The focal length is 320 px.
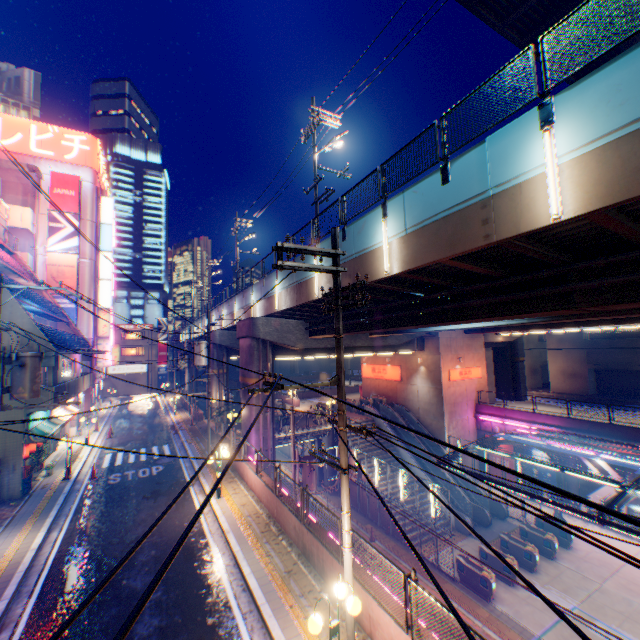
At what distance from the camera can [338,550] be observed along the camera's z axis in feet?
31.0

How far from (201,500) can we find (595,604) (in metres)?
20.0

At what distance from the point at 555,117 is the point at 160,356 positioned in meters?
67.2

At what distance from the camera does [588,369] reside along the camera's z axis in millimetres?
40531

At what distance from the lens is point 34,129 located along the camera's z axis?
34906mm

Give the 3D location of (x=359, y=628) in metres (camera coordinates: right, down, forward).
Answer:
(0.98, 7.65, 7.93)

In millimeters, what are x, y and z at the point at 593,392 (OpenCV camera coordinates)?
(34695, 9197, 40594)

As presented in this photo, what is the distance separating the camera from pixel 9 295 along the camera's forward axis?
1675 cm

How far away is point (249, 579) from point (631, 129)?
14.1 m

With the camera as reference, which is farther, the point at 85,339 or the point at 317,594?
the point at 85,339

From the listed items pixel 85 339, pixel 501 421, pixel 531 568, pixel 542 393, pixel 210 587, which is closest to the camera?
pixel 210 587

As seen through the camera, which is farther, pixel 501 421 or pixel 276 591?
pixel 501 421

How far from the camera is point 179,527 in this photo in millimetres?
13273

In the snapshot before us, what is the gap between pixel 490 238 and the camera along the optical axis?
24.9 ft

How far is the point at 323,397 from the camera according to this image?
145 feet

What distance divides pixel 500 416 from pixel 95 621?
29817mm

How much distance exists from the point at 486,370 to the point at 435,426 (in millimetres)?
11940

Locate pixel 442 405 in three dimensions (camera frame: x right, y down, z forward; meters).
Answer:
(11.07, 7.72, 28.91)

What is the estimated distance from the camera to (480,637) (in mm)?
5137

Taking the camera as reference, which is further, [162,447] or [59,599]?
[162,447]

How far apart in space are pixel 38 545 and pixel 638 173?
801 inches

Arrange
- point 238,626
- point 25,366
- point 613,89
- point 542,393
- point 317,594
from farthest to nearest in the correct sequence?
point 542,393 > point 25,366 > point 317,594 > point 238,626 > point 613,89

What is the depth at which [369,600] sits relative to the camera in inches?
304
